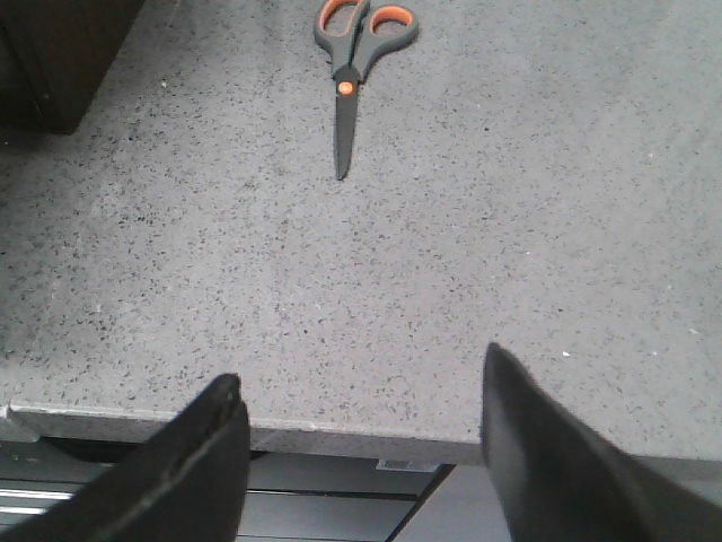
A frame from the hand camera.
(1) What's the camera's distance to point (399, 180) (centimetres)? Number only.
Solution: 35
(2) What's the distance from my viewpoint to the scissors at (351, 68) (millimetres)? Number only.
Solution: 399
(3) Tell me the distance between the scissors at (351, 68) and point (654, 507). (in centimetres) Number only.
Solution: 37
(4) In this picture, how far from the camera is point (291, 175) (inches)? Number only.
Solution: 13
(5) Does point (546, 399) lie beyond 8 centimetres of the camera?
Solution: yes
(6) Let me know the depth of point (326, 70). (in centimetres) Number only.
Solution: 40
